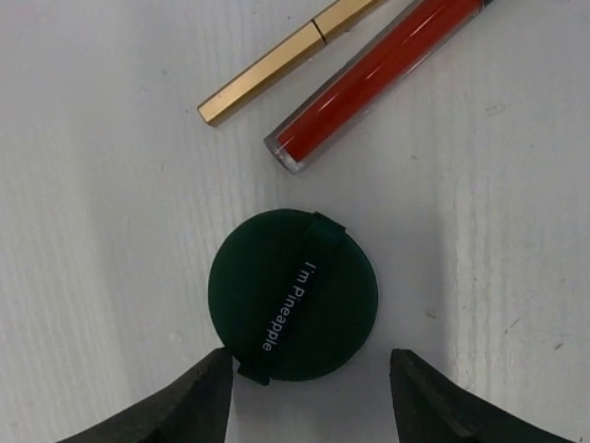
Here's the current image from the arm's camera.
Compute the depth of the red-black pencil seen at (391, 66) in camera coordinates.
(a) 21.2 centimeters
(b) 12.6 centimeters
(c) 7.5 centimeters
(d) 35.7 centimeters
(b) 12.6 centimeters
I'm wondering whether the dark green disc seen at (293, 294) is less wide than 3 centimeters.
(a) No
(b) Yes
(a) No
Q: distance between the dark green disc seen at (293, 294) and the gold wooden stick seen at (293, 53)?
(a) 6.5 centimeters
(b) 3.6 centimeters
(a) 6.5 centimeters
